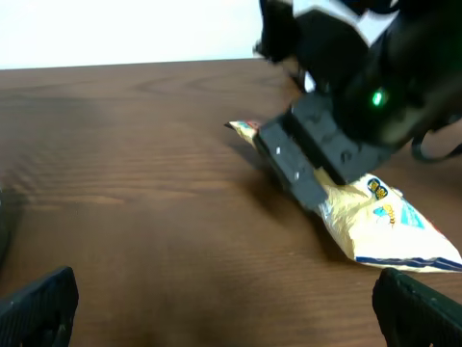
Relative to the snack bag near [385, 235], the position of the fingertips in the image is lower.
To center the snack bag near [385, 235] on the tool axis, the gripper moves 13 cm to the right and 8 cm down.
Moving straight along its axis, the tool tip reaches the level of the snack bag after 12 cm.
